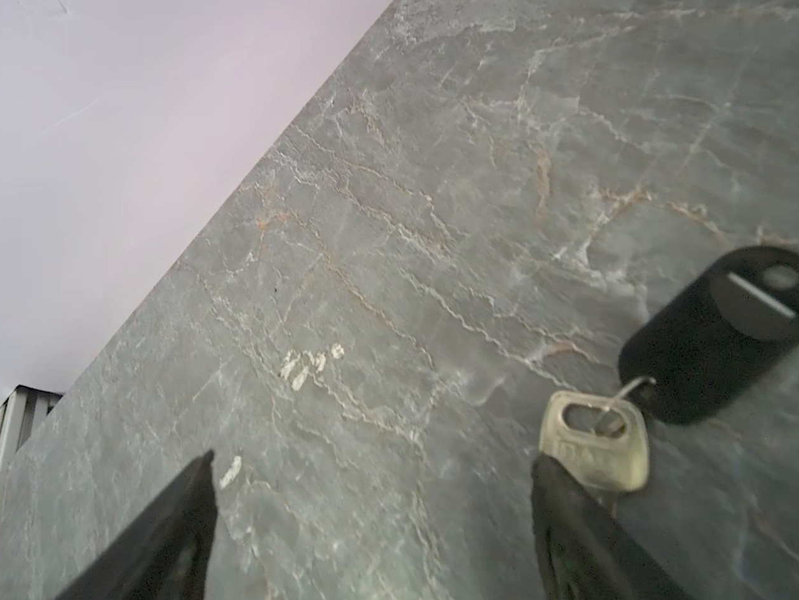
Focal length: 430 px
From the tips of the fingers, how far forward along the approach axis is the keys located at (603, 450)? 0.009 meters from the fingertips.
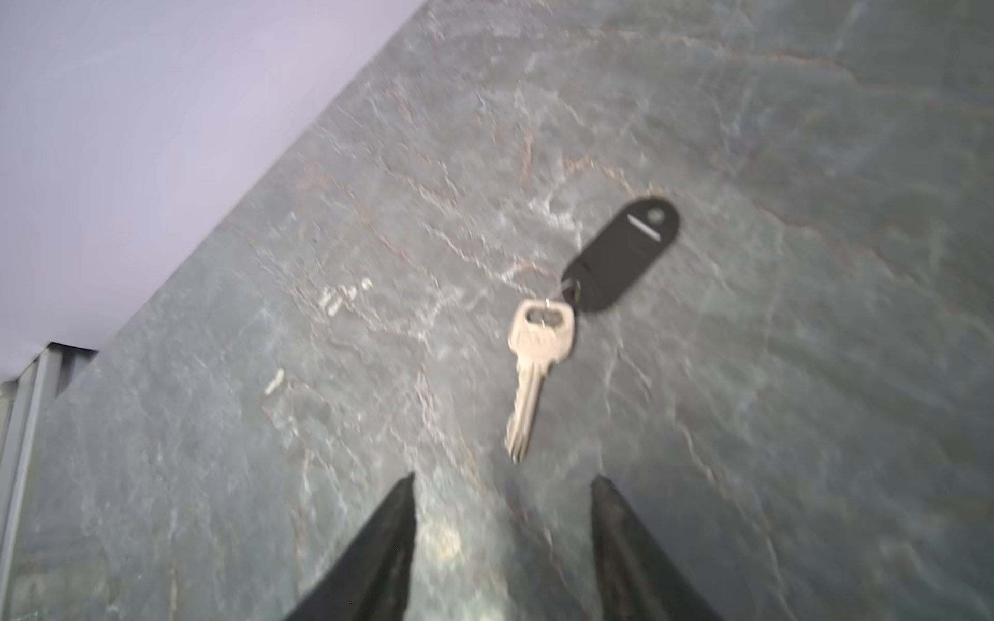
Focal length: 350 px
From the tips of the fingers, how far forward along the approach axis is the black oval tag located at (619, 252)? 0.057 meters from the fingertips.
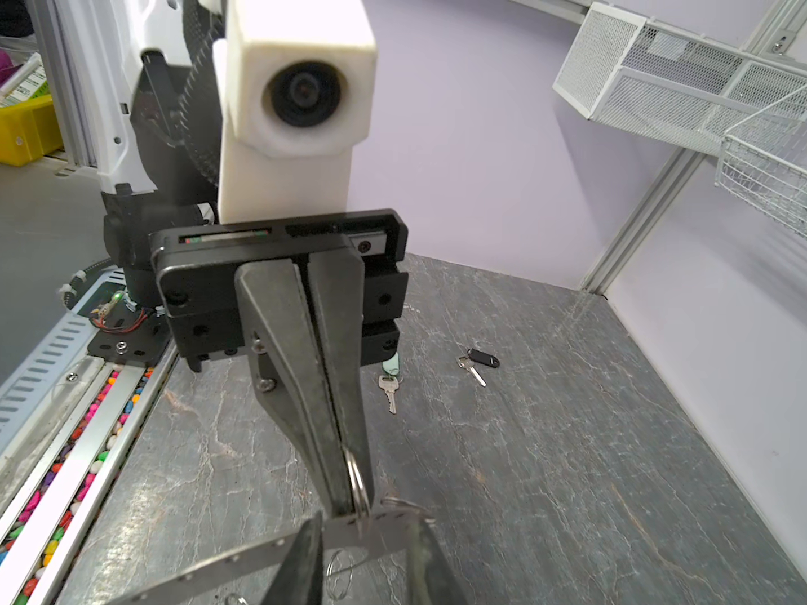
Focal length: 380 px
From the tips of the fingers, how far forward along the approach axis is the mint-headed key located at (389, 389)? 0.320 meters from the fingertips.
